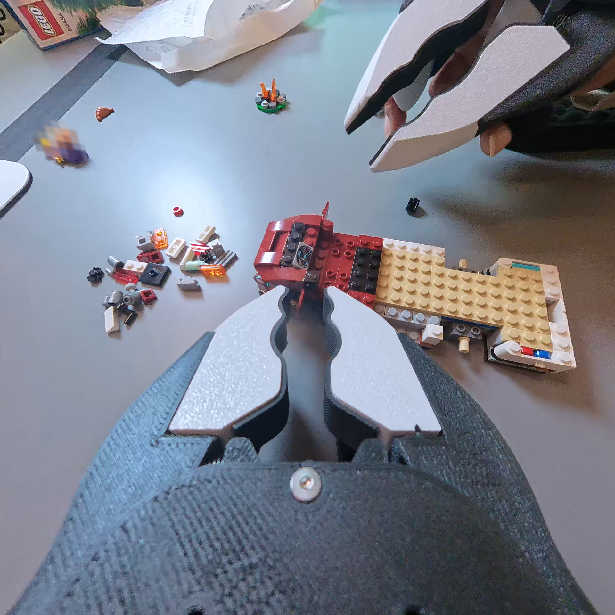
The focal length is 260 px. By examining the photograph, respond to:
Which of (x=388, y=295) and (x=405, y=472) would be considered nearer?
(x=405, y=472)

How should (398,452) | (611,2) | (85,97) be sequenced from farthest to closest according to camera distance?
(85,97) → (611,2) → (398,452)

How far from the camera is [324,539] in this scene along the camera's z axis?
43 millimetres

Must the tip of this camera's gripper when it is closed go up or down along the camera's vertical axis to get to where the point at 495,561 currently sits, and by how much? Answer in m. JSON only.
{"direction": "down", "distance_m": 0.049}

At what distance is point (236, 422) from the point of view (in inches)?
2.55

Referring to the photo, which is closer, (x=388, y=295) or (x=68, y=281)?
(x=388, y=295)

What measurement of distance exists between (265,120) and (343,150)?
9.2 cm

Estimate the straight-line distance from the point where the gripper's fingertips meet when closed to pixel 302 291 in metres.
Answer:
0.003

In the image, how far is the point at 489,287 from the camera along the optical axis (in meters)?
0.155

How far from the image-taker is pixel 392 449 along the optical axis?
0.206 feet

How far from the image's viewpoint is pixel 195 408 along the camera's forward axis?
68mm

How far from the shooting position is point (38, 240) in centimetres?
20.5

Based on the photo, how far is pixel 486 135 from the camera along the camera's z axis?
0.469ft

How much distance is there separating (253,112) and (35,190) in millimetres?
215

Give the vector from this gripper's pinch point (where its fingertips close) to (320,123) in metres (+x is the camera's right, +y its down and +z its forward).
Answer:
(0.013, -0.177, 0.117)

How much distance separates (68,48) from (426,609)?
603 millimetres

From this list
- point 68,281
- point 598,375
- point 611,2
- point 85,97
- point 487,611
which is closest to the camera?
point 487,611

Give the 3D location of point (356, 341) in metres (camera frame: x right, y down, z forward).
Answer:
(0.017, 0.012, 0.091)

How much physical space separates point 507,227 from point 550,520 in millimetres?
183

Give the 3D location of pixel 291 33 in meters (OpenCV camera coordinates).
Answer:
(-0.022, -0.370, 0.349)

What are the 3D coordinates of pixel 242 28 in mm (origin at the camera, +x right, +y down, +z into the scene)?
(-79, -340, 315)

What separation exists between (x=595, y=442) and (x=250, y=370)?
0.186m

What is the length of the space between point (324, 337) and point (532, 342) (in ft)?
0.374

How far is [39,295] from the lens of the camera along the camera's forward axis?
183mm

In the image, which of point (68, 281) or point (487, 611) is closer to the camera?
point (487, 611)

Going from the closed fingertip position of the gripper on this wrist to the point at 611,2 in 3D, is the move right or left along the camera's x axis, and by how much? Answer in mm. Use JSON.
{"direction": "right", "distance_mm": 126}

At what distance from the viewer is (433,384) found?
0.075m
